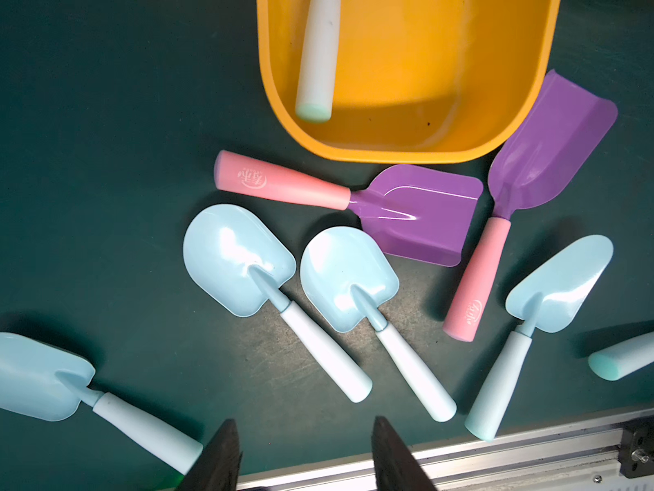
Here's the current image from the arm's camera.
Of pixel (504, 334) and pixel (552, 458), the one nearer the lens is pixel (504, 334).
Pixel (91, 367) appears at a camera distance of 9 inches.
Pixel (218, 346) is at a depth of 10 inches.
The estimated depth of pixel (320, 151) from the camera is 6 inches.
Measured from the camera, the farther of pixel (578, 354) and pixel (586, 107) is pixel (578, 354).
The vector from pixel (552, 458) to pixel (91, 367) has a length of 20 inches.
